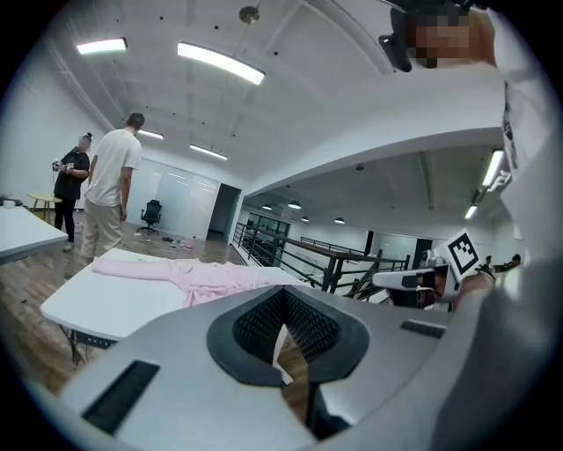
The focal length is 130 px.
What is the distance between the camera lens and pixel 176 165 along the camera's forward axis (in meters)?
3.617

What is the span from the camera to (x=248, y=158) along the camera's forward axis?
4867 mm

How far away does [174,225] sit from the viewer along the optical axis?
12.762 feet

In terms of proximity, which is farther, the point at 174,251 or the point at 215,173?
the point at 215,173

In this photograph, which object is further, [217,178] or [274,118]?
[217,178]

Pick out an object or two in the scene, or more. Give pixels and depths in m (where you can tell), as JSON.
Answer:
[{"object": "garment", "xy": [190, 277], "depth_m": 0.523}, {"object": "table", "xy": [89, 303]}]

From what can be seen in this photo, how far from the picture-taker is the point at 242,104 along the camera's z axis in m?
2.388

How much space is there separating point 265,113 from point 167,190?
154.18 inches

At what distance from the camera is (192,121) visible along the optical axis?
9.984 ft

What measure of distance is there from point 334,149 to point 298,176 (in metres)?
0.854

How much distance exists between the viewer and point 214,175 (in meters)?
4.455

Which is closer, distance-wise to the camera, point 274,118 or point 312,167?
point 312,167

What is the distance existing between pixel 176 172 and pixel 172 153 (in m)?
0.662

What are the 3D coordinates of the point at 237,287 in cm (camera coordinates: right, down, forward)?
(-20.4, 29.7, 54.7)

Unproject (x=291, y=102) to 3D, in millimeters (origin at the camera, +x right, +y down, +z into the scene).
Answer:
(184, -2350, 2097)

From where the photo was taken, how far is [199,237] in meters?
4.436

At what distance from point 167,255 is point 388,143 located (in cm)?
392.8

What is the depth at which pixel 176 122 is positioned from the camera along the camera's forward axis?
3.162 m
